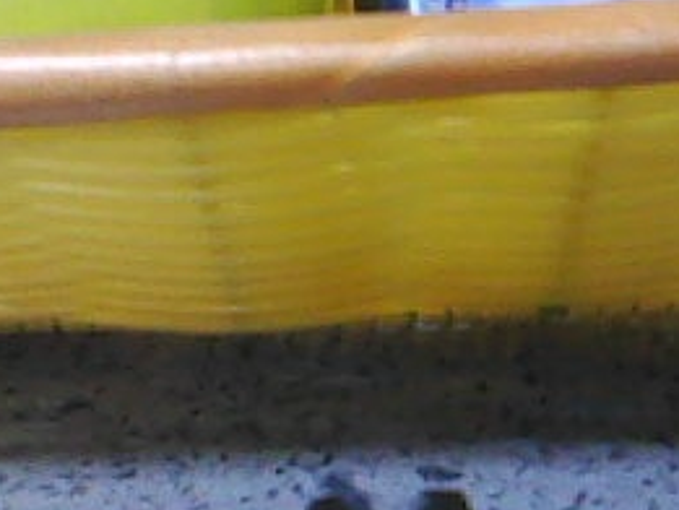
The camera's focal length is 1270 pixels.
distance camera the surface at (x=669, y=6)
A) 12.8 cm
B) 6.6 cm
A
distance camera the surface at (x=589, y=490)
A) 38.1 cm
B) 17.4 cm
B
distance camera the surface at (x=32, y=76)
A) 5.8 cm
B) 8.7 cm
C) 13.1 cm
C
